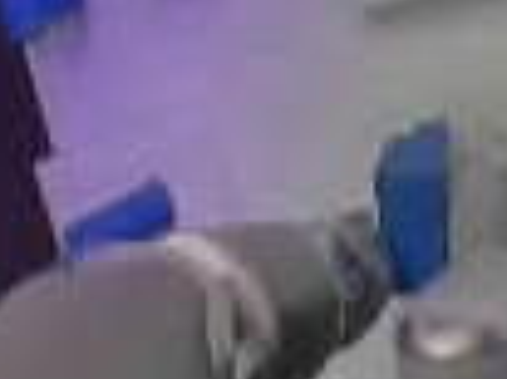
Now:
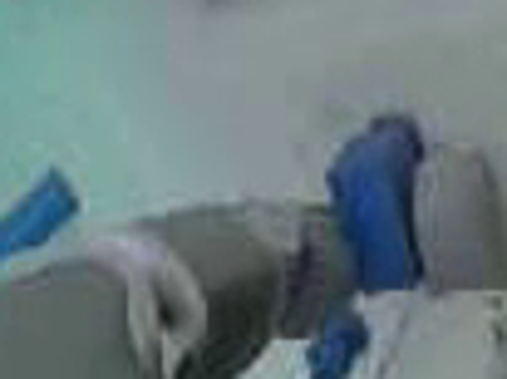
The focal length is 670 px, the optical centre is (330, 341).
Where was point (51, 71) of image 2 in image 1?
[178, 78]
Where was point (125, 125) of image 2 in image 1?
[249, 142]
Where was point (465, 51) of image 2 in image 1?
out of view
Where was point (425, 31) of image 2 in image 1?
out of view
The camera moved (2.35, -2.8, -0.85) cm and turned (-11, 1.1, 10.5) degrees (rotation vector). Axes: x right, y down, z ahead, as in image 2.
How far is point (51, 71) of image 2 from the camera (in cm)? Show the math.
In image 1: (178, 78)
Lens distortion: too large to triangulate
Estimated depth: about 21.3 cm
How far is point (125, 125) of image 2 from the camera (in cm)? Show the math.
In image 1: (249, 142)
Lens distortion: too large to triangulate
Estimated depth: about 20.2 cm
